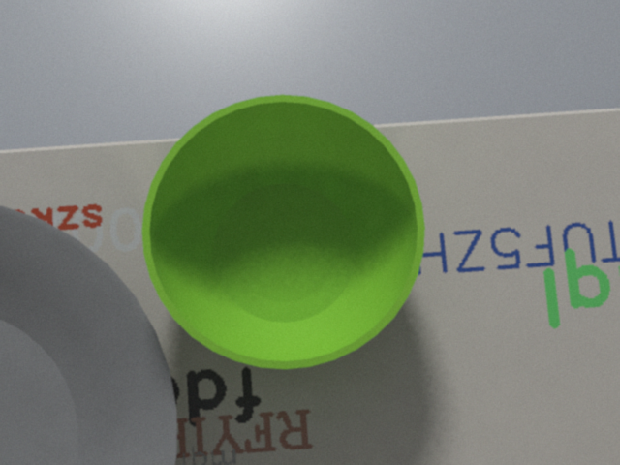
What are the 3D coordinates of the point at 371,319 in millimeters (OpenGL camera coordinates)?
(25, -35, -633)

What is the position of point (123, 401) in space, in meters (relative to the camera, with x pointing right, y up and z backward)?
(-0.075, -0.068, -0.637)

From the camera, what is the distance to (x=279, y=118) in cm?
64.8

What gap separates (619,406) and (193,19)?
1.06m

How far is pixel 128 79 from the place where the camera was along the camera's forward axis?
1.63 m

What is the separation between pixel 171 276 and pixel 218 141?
2.30 inches

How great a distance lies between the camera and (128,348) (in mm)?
637

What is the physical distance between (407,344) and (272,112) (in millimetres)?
110

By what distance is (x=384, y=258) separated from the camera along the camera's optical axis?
25.59 inches

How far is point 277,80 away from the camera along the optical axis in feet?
5.35

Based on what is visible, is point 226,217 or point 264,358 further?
point 226,217

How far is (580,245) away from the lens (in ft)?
2.19

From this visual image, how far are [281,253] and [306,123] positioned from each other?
0.183 feet

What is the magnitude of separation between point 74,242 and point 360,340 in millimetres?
124

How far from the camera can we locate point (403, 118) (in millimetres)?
1622

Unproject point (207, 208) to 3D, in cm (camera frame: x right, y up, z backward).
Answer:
(-4.2, 1.0, -66.0)

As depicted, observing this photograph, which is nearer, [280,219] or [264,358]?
[264,358]

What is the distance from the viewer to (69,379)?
0.65 metres

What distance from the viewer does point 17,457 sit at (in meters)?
0.64

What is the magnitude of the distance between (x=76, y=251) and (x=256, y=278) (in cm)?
7.5
